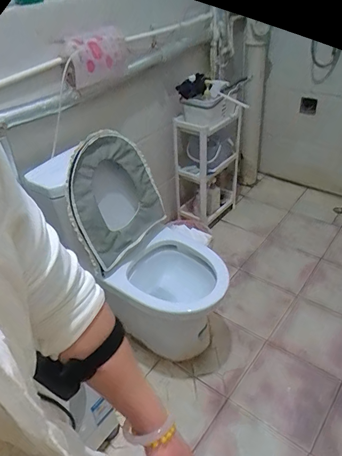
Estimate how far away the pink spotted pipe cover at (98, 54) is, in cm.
137.5
